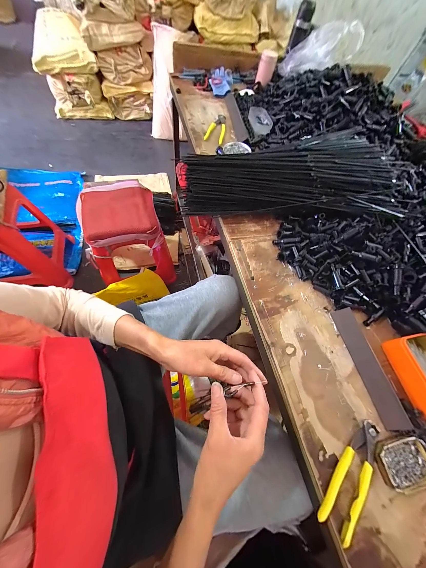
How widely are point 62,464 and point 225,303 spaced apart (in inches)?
14.41

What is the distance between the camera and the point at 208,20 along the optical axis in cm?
129.1

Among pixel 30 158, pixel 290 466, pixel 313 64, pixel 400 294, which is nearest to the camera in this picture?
pixel 290 466

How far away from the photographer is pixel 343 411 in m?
0.353

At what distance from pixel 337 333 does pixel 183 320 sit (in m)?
0.338

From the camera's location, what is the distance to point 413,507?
0.301 m

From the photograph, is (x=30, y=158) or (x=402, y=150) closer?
(x=402, y=150)

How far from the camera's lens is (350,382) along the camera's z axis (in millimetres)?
377

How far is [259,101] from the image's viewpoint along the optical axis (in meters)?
0.777

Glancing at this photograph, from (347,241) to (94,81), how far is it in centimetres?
219.4

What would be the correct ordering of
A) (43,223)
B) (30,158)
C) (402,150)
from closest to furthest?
(402,150) < (43,223) < (30,158)

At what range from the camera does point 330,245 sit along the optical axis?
0.466 meters

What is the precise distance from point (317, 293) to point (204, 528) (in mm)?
424

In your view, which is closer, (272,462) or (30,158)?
(272,462)

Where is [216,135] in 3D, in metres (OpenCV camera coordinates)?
(0.012, -0.511, 0.683)

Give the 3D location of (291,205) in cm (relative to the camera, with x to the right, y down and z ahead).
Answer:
(19.9, -19.7, 49.8)

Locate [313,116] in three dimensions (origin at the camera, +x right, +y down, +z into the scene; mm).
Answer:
(330, -550, 647)

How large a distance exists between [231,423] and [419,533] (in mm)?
326

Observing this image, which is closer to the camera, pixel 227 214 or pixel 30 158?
pixel 227 214

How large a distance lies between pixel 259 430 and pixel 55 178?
1.869m

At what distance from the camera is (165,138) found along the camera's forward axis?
170.8 cm

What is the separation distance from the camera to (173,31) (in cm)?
128.5

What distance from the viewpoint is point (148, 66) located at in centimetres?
154.0
